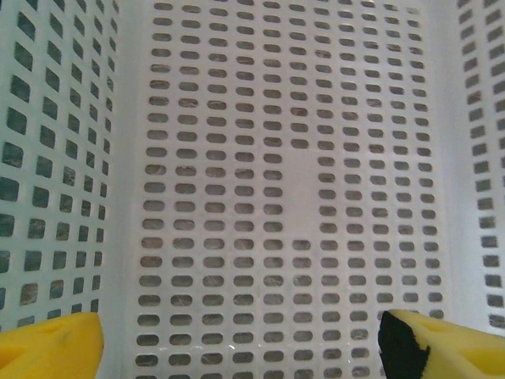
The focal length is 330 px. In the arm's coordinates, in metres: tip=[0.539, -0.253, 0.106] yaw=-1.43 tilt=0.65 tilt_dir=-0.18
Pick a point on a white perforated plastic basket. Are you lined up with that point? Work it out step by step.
White perforated plastic basket: pixel (239, 178)
Going straight down, the gripper lands at: (202, 298)
Offset right in the picture ≈ 0.020 m
Offset up in the picture ≈ 0.062 m
Picture right, in the arm's axes = (cos(yaw), sin(yaw)) = (cos(-1.43), sin(-1.43)) = (0.140, -0.990)
Picture up, in the arm's axes = (-sin(yaw), cos(yaw)) = (0.990, 0.140)
Move = offset right × picture right + offset up × picture up = 0.020 × (0.140, -0.990) + 0.062 × (0.990, 0.140) = (0.064, -0.011) m
New position = tip + move = (0.539, -0.253) + (0.064, -0.011) = (0.603, -0.264) m
Distance to move = √(0.064² + (-0.011)²) = 0.065 m
Lined up (within 0.02 m)? 0.065 ≥ 0.02, so no
